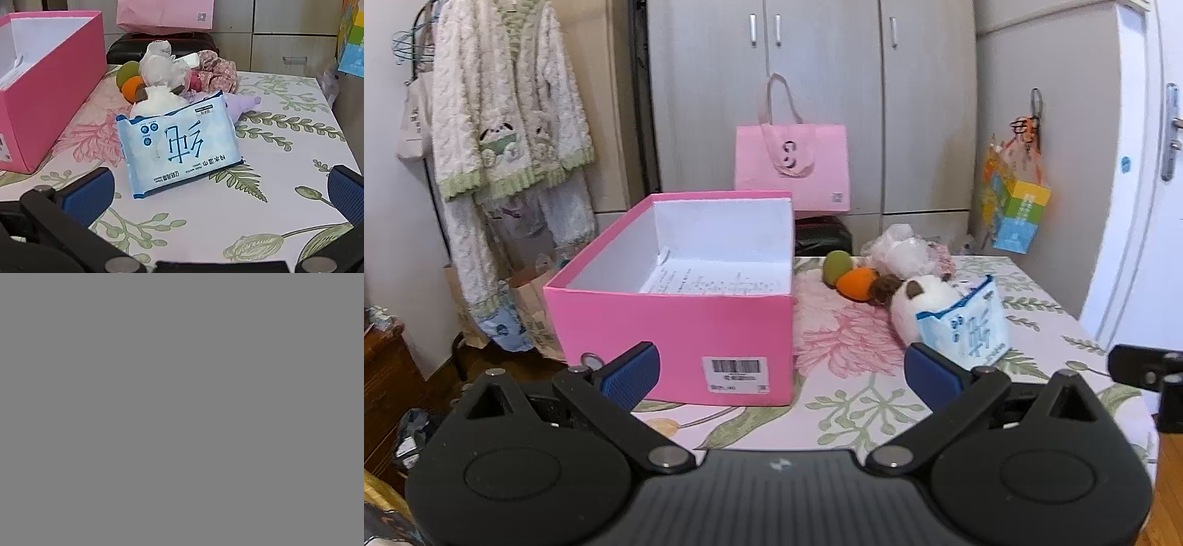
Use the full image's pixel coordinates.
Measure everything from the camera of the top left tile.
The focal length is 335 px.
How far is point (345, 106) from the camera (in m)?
1.199
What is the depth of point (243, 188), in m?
0.339
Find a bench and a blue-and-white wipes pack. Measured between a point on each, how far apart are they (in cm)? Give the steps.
Bench: at (286, 180), depth ≈ 35.3 cm
Blue-and-white wipes pack: at (180, 151), depth ≈ 33.4 cm
Difference across the image ≈ 11.8 cm
Depth difference = 35.3 - 33.4 = 1.9 cm
Straight-line distance = sqrt(difference across the image^2 + depth difference^2) = sqrt(11.8^2 + 1.9^2) = 12.0 cm
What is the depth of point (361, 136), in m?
1.034
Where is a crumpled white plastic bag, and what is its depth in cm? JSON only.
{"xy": [163, 61], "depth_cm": 41.5}
